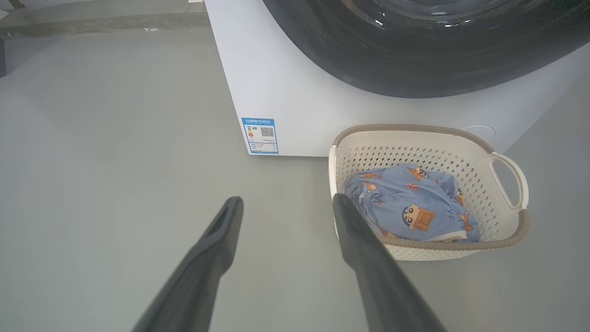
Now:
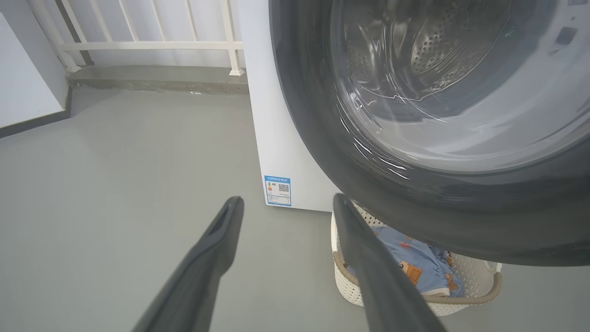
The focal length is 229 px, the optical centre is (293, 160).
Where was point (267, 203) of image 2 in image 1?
[250, 152]
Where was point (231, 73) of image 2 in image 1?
[191, 0]
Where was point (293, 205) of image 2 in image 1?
[281, 153]
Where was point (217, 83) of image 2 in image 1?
[175, 13]
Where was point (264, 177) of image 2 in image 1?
[242, 120]
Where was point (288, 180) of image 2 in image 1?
[272, 121]
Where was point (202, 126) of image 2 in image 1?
[163, 68]
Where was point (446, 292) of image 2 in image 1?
[462, 235]
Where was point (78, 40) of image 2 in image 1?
out of view
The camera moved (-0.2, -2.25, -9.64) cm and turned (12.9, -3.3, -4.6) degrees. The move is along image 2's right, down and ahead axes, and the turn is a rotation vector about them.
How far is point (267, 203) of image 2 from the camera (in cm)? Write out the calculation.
Same point in image 1: (250, 152)
Lens distortion: small
Corrected for the turn = (250, 152) rotated by (-12.9, 3.3, 4.6) degrees = (262, 201)
Disparity in x = 262 − 267 = -5 px, too small to triangulate
Depth ≈ 63.1 cm
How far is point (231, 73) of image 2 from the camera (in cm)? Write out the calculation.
Same point in image 1: (191, 0)
Lens distortion: small
Corrected for the turn = (191, 0) rotated by (-12.9, 3.3, 4.6) degrees = (227, 64)
Disparity in y = 64 − 73 = -9 px, too small to triangulate
Depth ≈ 121.8 cm
